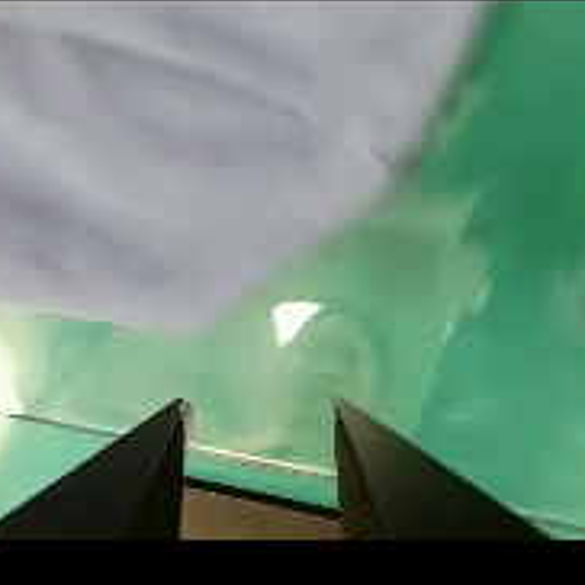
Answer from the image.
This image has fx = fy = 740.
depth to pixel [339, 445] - 156 millimeters.
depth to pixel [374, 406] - 240 millimeters.
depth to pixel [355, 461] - 139 millimeters.
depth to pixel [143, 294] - 245 millimeters.
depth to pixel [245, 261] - 223 millimeters.
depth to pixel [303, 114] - 188 millimeters.
